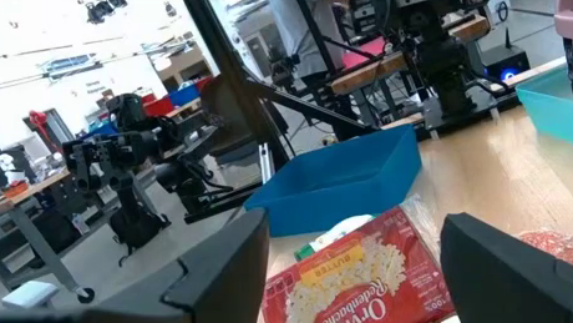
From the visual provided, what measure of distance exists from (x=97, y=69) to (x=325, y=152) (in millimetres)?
4753

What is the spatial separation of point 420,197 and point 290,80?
1714 mm

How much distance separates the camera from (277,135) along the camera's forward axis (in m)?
0.82

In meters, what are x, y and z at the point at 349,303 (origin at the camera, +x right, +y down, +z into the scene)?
(0.053, 0.119, 0.336)

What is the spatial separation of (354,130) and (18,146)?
3.66 meters

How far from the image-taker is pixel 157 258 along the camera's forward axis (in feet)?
11.58

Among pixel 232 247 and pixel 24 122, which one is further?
pixel 24 122

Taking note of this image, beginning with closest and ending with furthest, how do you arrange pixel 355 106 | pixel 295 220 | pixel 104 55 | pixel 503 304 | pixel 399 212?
pixel 503 304
pixel 399 212
pixel 295 220
pixel 355 106
pixel 104 55

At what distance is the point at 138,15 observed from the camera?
16.748ft

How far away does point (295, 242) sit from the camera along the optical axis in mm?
598

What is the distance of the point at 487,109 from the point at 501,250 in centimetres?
66.7

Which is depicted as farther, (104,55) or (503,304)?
(104,55)

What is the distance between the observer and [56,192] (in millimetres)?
3828

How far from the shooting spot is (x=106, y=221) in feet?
13.73

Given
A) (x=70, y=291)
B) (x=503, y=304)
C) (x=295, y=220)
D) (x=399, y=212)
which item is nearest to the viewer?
(x=503, y=304)

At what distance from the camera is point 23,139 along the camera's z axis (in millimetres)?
3580

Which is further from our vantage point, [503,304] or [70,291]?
[70,291]

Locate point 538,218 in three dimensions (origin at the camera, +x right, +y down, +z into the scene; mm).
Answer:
(250, 57, 380)

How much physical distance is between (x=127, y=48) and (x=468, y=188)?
5.21 m

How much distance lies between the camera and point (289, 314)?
0.36 metres

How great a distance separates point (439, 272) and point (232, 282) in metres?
0.28

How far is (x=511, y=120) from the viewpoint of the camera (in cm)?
62.1

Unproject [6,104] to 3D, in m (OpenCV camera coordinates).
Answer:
(-2.732, -0.564, 4.174)
